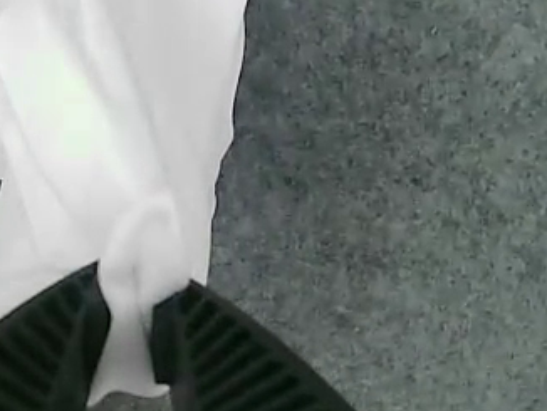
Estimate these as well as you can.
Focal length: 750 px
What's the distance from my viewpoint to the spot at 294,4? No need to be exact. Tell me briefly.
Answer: Approximately 267 millimeters.
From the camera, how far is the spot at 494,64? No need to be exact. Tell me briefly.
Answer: I'd estimate 303 millimeters.
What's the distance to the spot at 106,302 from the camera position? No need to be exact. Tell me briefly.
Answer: 126 millimeters from the camera.
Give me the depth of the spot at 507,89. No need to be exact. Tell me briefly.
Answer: Depth: 308 millimeters.
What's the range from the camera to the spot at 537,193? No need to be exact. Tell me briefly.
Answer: About 323 millimeters from the camera.
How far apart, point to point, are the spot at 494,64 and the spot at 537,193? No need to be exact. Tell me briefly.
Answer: It's about 58 millimeters.
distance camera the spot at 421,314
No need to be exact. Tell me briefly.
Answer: Around 313 millimeters.
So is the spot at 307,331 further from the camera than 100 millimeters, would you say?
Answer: Yes.
